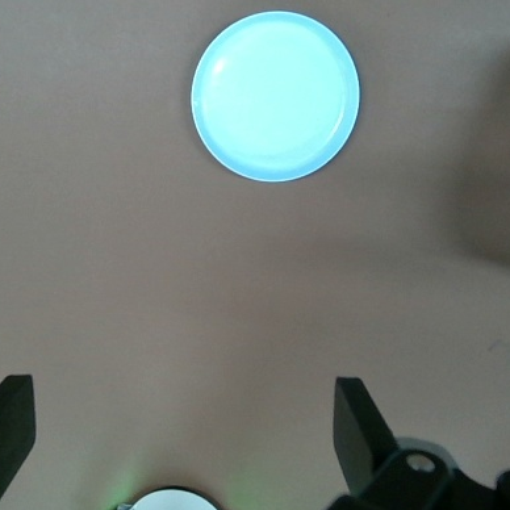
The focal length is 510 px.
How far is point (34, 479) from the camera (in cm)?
73.3
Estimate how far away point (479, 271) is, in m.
0.61
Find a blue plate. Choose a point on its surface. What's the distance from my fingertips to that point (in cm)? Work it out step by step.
Where the fingertips would meet: at (183, 405), depth ≈ 16.4 cm
Blue plate: at (278, 86), depth ≈ 57.4 cm
Forward = object depth - fingertip depth = 57.4 - 16.4 = 41.0 cm
Right of the fingertips ≈ 8.0 cm
Down from the fingertips ≈ -20.6 cm
Distance = √(forward² + right² + down²) = √(41.0² + 8.0² + (-20.6)²) = 46.6 cm
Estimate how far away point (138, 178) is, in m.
0.62
